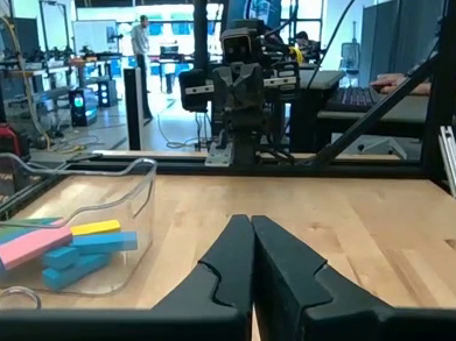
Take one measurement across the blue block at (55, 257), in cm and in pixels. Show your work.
True span ≈ 3.6 cm
Edge pixels: (42, 257), (77, 257)
Apparent span = 77 - 42 = 35 px
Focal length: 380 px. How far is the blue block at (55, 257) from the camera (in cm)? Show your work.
Distance = focal length · true span / apparent span = 380 · 3.6 / 35 = 39.1 cm
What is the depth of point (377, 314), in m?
0.04
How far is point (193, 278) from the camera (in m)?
0.07
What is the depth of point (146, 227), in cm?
50.6
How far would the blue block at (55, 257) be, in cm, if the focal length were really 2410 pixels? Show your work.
Distance = focal length · true span / apparent span = 2410 · 3.6 / 35 = 247.9 cm
